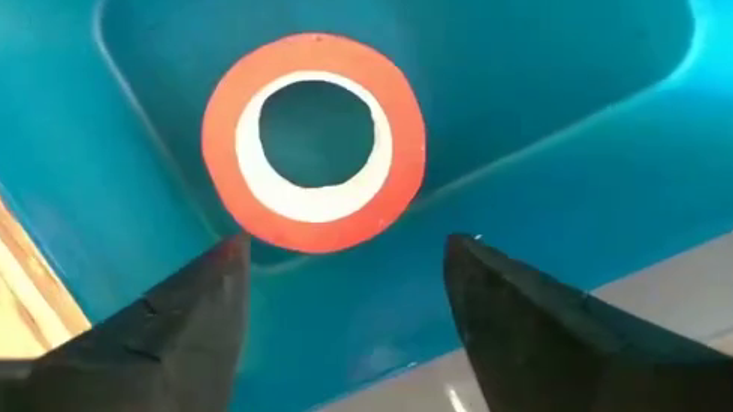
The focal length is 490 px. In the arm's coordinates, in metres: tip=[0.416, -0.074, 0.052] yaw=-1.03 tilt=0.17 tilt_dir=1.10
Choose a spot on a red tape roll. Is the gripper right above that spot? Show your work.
Red tape roll: pixel (314, 145)
Where the gripper would land: (355, 207)
Gap right in the picture ≈ -0.014 m
Gap up in the picture ≈ 0.014 m
Picture right, in the arm's axes = (cos(yaw), sin(yaw)) = (cos(-1.03), sin(-1.03)) = (0.515, -0.857)
Picture up, in the arm's axes = (-sin(yaw), cos(yaw)) = (0.857, 0.515)
Move = gap right * picture right + gap up * picture up = -0.014 * (0.515, -0.857) + 0.014 * (0.857, 0.515) = (0.005, 0.019) m
New position = tip + move = (0.416, -0.074) + (0.005, 0.019) = (0.421, -0.055) m
Distance to move = sqrt(0.005^2 + 0.019^2) = 0.01965 m
Lined up (within 0.02 m)? 0.01965 < 0.02, so yes
